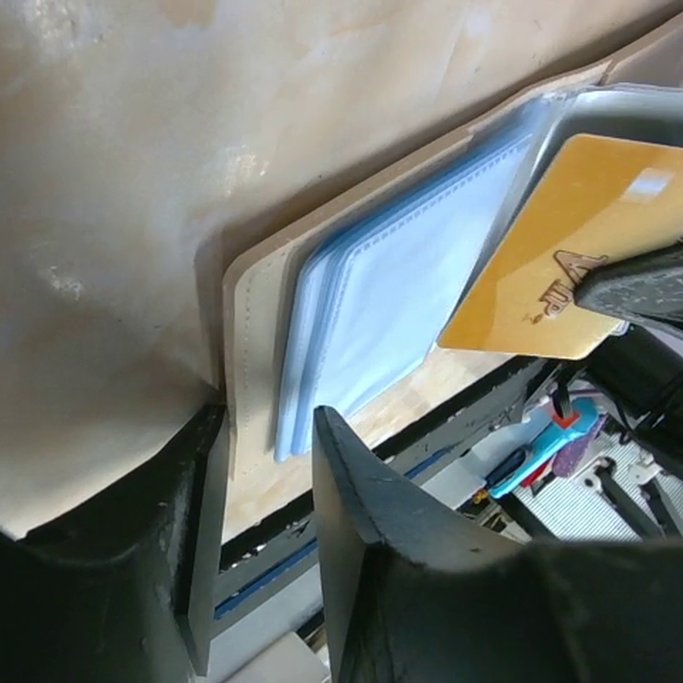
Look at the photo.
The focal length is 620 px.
Looking at a transparency of this image from the side where it reads correctly, is the gold credit card at (628, 198) to the right or left? Return JSON.
=> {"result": "right"}
Trimming one side off the image so that the beige card holder at (653, 60) stays in, which side goes, the left or right? Return JSON.
=> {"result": "left"}
Imagine wiping the image blank with a sideways stroke beginning at the left border. Does the beige card holder at (653, 60) vanish ahead of the centre point? Return JSON.
=> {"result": "no"}
